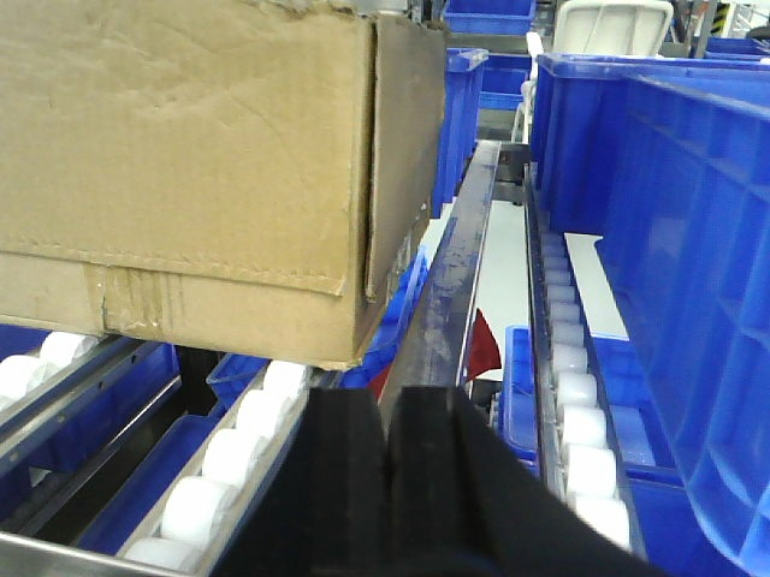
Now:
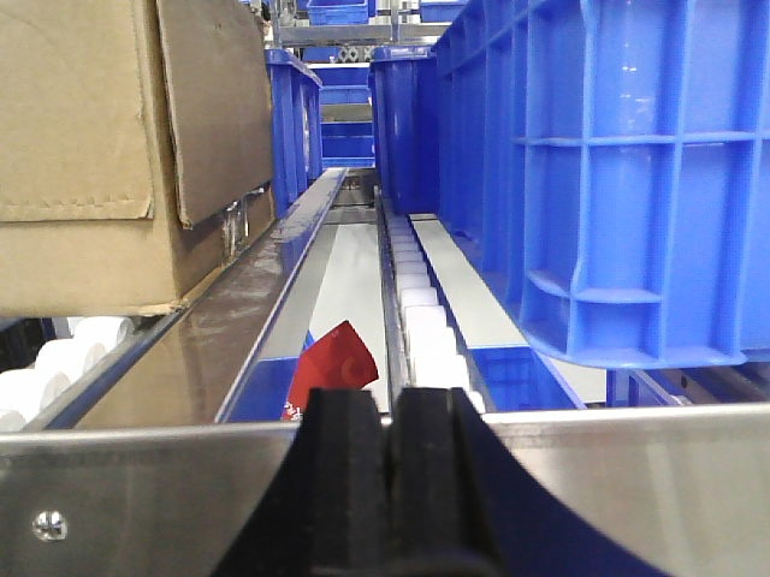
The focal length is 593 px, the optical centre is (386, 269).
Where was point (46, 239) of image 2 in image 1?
[251, 296]
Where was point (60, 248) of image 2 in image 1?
[262, 304]
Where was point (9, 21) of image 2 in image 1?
[243, 113]
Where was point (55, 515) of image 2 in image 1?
out of view
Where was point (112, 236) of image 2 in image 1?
[306, 301]
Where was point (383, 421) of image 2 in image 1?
on the gripper
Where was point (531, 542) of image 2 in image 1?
on the gripper
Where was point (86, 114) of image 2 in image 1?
[300, 200]
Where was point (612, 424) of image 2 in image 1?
out of view
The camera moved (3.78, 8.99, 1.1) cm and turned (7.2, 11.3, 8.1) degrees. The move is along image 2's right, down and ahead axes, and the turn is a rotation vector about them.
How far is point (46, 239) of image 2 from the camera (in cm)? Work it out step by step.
Match in image 1: (251, 296)
Lens distortion: small
Without the rotation = (251, 296) rotated by (-7.2, -11.3, -8.1) degrees = (129, 405)
Shift in y = 405 - 239 = 166 px
Pixels from centre = 405 - 269 = 136 px
Depth = (focal length * move down - pixels from centre * move ahead) / shift = (593 * 8.99 - 136 * 1.1) / 166 = (5331.07 - 149.6) / 166 = 5181.47 / 166 = 31.2 cm
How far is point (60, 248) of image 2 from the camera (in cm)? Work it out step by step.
Match in image 1: (262, 304)
Lens distortion: small
Without the rotation = (262, 304) rotated by (-7.2, -11.3, -8.1) degrees = (142, 412)
Shift in y = 412 - 248 = 164 px
Pixels from centre = 412 - 269 = 143 px
Depth = (focal length * move down - pixels from centre * move ahead) / shift = (593 * 8.99 - 143 * 1.1) / 164 = (5331.07 - 157.3) / 164 = 5173.77 / 164 = 31.5 cm
